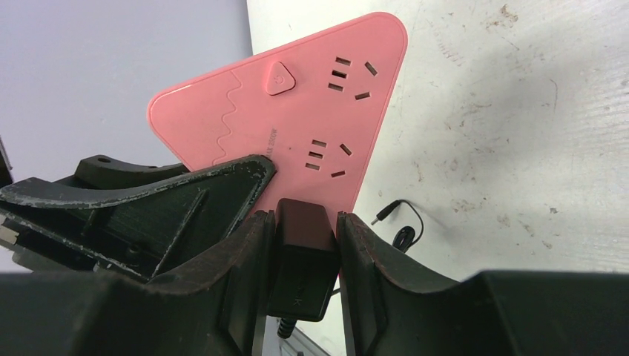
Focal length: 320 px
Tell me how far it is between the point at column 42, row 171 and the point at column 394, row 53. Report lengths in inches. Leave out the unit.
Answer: 24.6
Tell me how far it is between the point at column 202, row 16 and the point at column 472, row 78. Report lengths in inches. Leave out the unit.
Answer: 24.2
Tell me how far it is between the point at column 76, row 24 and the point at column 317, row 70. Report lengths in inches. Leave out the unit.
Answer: 24.9
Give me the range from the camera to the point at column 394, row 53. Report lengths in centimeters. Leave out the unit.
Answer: 15.2
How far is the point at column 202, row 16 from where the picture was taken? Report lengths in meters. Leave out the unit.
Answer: 0.667
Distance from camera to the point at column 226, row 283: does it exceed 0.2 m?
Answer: Nope.
